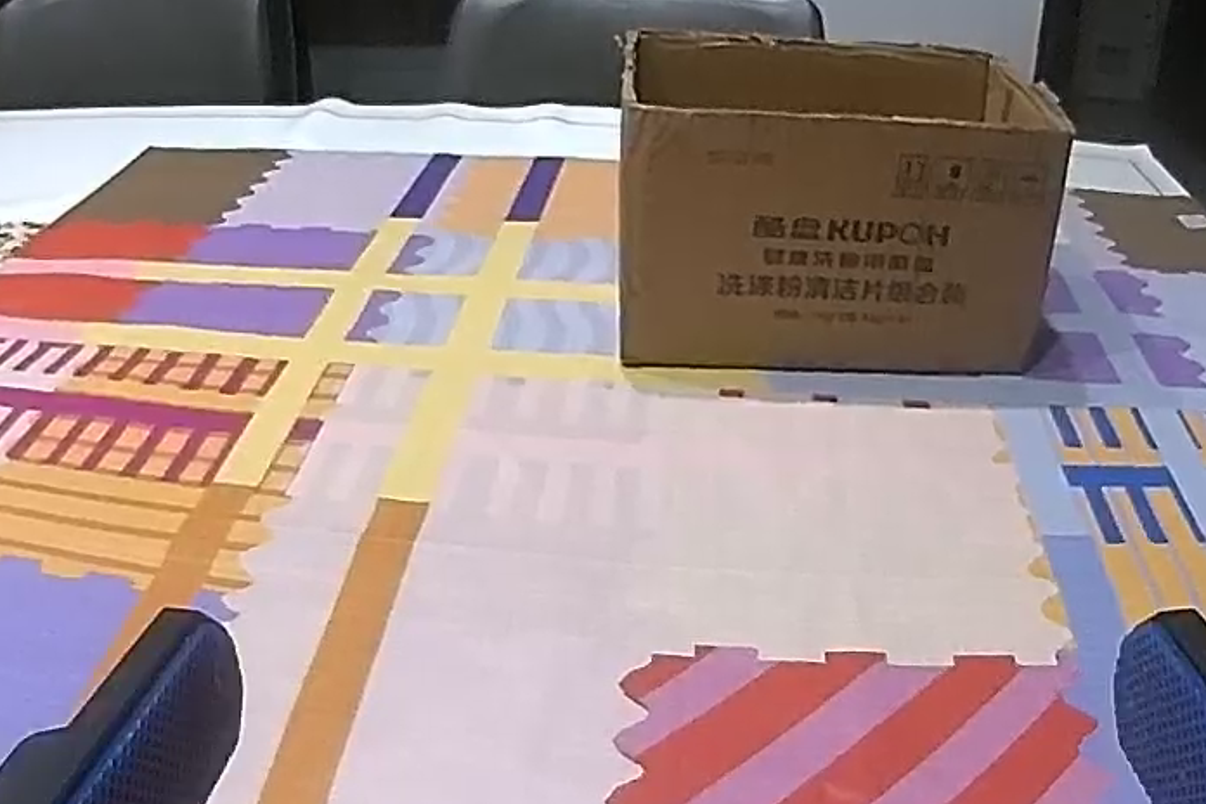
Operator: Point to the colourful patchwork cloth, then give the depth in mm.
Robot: [518, 525], 464mm
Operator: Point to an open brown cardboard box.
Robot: [839, 222]
